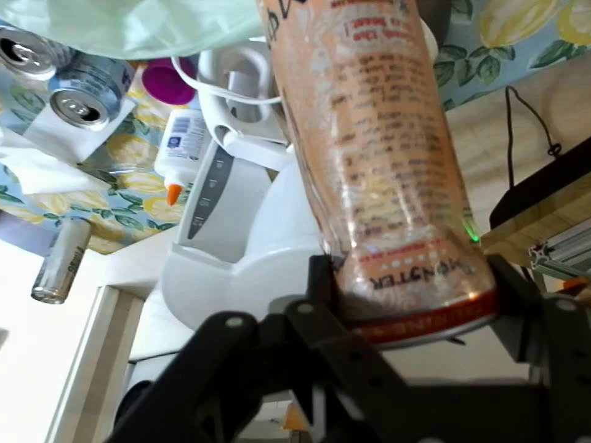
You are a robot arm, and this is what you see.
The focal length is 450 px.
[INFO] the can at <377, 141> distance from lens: 14 cm.
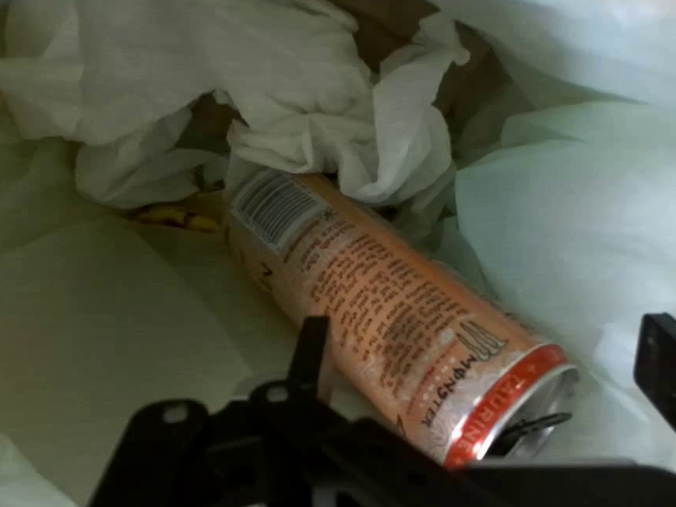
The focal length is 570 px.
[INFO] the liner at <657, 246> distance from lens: 17 cm.
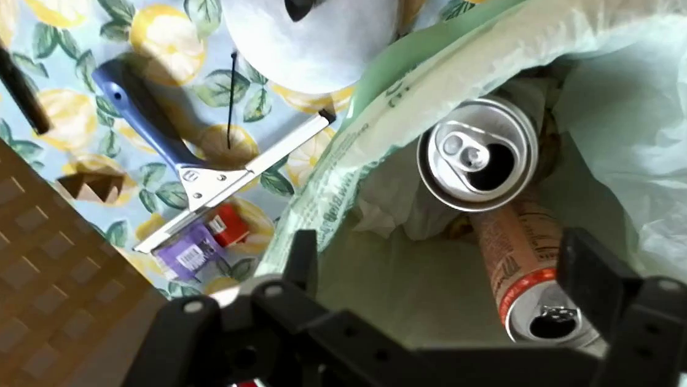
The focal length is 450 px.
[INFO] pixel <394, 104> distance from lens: 21 cm.
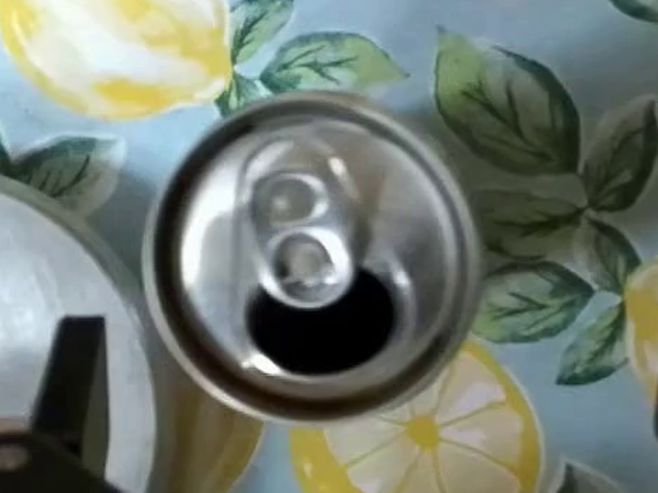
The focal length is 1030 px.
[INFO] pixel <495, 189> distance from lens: 31 cm.
